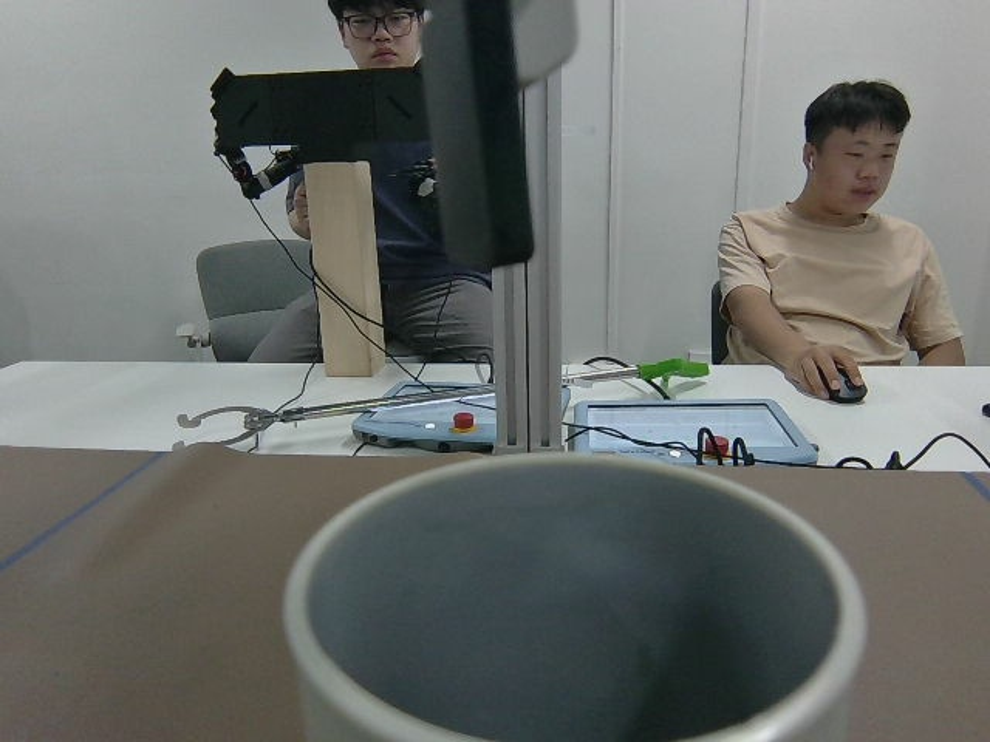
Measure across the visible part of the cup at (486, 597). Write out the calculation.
Real size: about 8.6 cm
Endpoints: (285, 597), (860, 597)
Apparent size = 860 - 285 = 575 px
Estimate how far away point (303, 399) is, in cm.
123.4
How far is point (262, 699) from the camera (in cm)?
41.1
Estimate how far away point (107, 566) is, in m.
0.55
